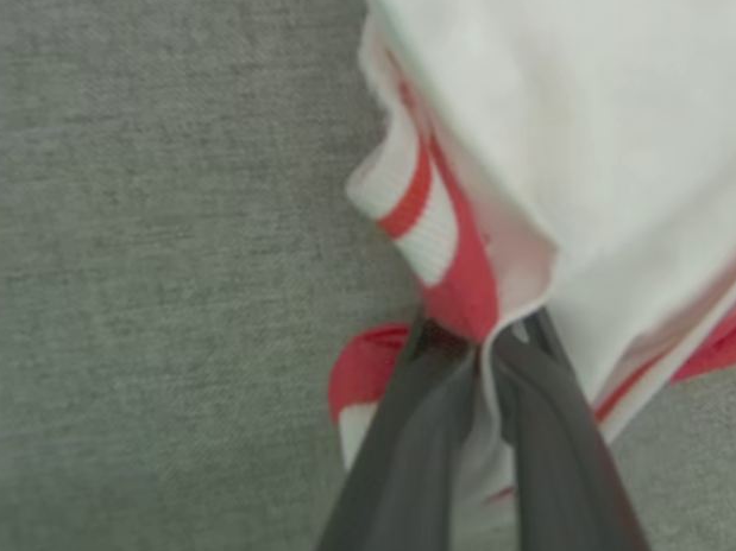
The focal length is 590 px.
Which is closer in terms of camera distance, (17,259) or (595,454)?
(595,454)

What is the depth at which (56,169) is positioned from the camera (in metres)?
0.103

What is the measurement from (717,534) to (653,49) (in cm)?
10.6

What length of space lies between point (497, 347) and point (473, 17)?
2.25 inches

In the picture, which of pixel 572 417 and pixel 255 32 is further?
pixel 255 32

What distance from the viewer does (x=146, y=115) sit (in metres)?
0.102

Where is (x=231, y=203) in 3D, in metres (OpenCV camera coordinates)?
(-0.023, -0.013, 0.105)

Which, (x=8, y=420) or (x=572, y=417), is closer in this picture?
(x=572, y=417)

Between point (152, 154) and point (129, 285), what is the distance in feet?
0.074

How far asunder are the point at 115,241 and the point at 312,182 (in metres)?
0.034

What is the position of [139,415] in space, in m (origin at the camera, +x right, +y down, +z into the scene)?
(-0.039, 0.024, 0.109)

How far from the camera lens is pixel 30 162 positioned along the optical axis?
0.337 feet

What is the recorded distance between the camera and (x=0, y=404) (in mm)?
108

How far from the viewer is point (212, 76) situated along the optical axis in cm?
10.2

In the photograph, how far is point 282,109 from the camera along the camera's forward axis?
4.05 inches

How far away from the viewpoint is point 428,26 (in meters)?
0.096

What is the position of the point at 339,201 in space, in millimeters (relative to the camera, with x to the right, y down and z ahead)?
(-5, -13, 105)

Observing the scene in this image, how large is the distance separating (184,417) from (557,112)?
0.281ft

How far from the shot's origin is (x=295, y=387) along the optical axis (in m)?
0.110

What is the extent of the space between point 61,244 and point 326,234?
43 millimetres

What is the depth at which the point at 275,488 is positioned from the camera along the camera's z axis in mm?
112
